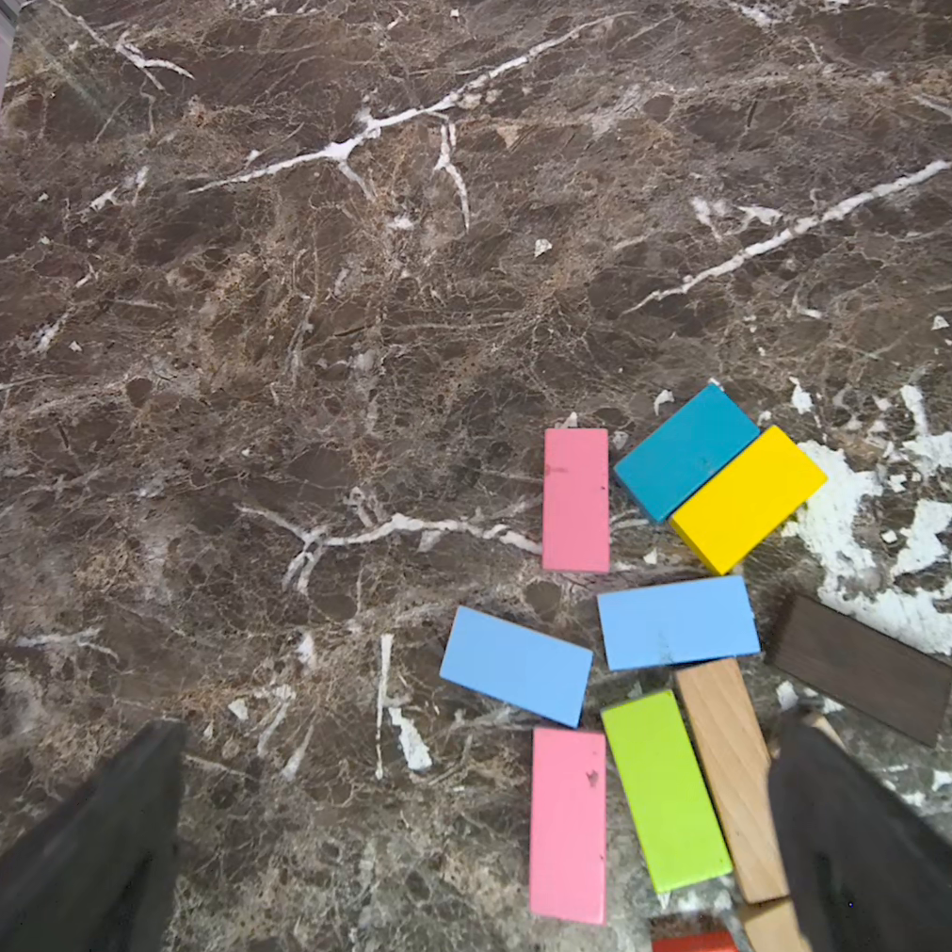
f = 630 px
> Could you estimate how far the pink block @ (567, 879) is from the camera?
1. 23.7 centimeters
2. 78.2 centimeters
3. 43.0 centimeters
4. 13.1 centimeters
1. 23.7 centimeters
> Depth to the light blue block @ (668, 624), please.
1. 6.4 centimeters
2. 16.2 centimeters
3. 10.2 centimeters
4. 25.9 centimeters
4. 25.9 centimeters
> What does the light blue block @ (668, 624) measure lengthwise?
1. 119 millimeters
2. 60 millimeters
2. 60 millimeters
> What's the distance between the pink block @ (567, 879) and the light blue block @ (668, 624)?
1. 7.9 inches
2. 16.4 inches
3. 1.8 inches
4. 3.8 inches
4. 3.8 inches
